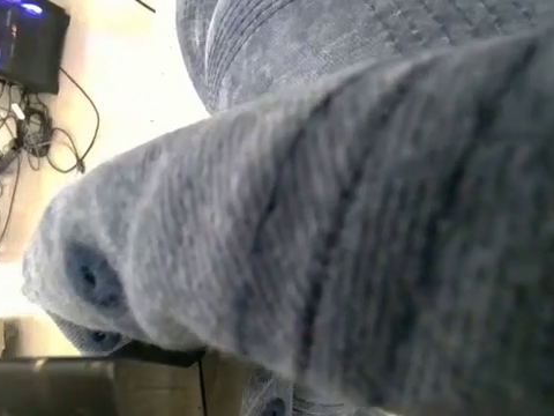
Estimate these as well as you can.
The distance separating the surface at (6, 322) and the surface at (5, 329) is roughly 0.04 meters.
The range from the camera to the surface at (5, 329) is 2.10 meters.
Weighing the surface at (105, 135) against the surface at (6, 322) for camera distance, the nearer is the surface at (105, 135).
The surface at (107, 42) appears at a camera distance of 1.86 meters.
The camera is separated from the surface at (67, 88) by 1.99 meters.
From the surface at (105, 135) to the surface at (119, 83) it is 0.26 meters.
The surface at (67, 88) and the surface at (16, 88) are 0.31 meters apart.
